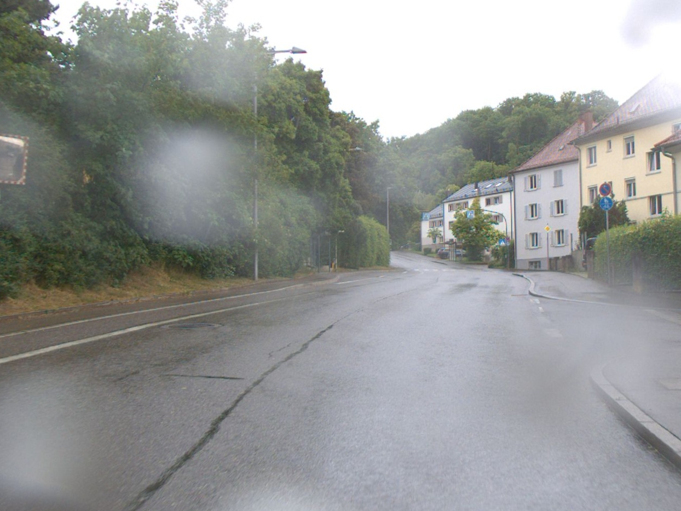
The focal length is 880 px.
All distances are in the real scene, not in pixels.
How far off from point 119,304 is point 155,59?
5.55m

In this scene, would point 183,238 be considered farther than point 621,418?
Yes

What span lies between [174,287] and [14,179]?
848 cm

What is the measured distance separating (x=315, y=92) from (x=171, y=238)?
1888 centimetres

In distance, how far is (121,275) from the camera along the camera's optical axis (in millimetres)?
23312

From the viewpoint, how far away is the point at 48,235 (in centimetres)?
1951

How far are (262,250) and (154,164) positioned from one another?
1002 cm

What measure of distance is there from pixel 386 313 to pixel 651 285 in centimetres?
959

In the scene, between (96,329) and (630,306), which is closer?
(96,329)

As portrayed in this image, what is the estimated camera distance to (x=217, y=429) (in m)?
7.12

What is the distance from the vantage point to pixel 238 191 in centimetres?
2968

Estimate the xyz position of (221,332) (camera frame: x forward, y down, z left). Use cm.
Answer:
(1453, 119, 192)

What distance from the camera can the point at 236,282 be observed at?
30.3 meters

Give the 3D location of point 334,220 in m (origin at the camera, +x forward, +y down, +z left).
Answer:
(44.48, -1.67, 0.28)

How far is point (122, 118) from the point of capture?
21962mm

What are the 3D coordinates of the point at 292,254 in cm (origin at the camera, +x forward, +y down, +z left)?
(3650, -5, 195)

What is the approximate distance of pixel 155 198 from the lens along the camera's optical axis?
22.6 m

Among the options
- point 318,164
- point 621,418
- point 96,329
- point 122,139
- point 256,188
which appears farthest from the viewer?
point 318,164

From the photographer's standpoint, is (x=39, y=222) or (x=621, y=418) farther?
(x=39, y=222)

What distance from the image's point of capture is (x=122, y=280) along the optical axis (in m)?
23.3

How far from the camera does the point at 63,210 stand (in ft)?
69.5

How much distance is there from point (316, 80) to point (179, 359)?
111 feet

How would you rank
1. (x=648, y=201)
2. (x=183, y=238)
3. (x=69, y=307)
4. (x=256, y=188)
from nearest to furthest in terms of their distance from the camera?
1. (x=69, y=307)
2. (x=183, y=238)
3. (x=256, y=188)
4. (x=648, y=201)
